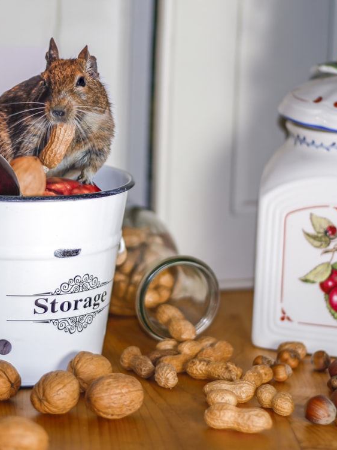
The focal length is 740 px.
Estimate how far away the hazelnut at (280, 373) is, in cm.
73.3
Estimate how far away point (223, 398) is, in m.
0.654
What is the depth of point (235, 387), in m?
0.675
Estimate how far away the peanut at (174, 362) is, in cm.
74.1
